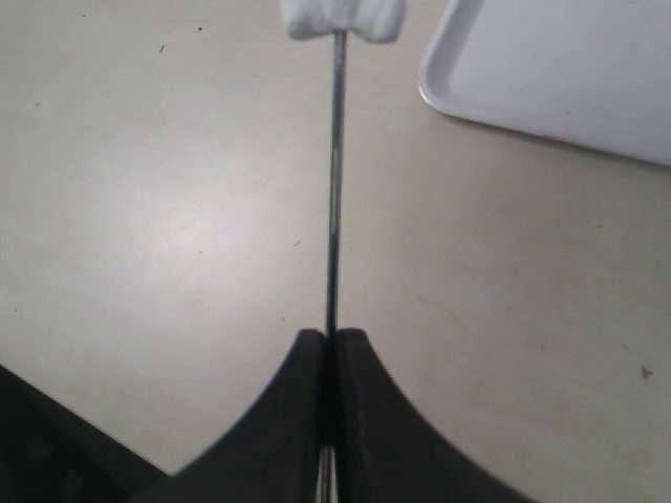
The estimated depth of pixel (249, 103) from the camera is 16 inches.
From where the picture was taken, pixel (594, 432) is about 10 inches away.
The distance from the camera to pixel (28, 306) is 17 inches.
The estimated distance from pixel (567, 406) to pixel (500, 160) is 5 inches.
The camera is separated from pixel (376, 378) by 4 inches.
